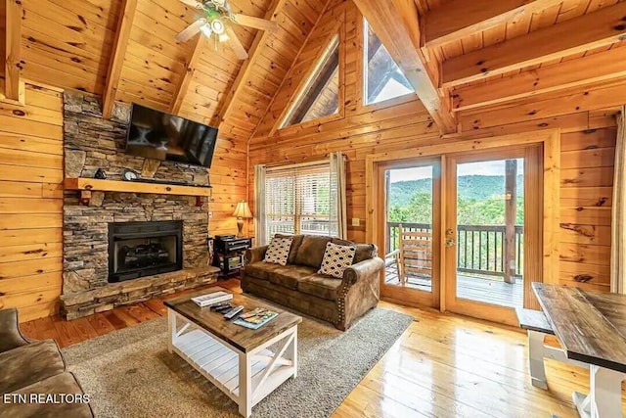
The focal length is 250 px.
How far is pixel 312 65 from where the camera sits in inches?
177

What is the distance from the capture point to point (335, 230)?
4.13m

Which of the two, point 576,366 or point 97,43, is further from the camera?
point 97,43

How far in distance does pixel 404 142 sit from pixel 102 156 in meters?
4.30

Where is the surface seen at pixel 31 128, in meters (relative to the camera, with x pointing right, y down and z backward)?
(-3.40, -0.97, -3.07)

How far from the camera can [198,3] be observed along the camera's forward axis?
2203 mm

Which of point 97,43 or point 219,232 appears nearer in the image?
point 97,43

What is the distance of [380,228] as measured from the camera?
382 cm

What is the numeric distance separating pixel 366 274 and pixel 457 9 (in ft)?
8.04

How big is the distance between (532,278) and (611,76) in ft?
6.55

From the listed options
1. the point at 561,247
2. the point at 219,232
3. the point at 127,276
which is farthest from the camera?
the point at 219,232

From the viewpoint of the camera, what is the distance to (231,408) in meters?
1.72

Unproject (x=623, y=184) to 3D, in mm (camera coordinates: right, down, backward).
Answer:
(2726, -215, -2227)

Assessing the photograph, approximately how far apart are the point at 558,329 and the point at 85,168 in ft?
16.5

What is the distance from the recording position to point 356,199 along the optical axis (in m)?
4.05

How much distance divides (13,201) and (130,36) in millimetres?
2416

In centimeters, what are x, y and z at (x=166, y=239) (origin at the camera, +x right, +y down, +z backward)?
(-252, 52, -437)

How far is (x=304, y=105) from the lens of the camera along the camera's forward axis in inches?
189

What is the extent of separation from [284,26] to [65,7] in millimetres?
2735

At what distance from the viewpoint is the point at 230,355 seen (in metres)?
2.15

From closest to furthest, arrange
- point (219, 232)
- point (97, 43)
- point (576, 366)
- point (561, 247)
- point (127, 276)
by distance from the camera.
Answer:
point (576, 366) < point (561, 247) < point (97, 43) < point (127, 276) < point (219, 232)

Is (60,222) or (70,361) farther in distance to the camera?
(60,222)

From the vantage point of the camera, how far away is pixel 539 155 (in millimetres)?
2736
